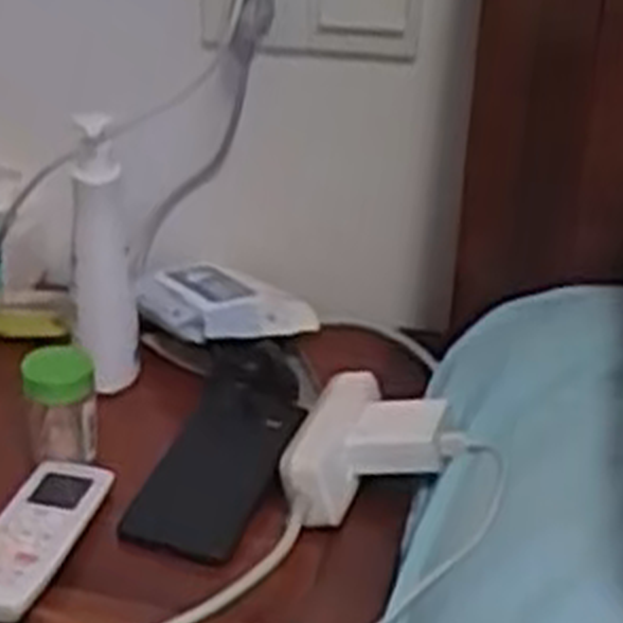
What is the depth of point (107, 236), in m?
0.929
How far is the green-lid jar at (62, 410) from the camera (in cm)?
87.4
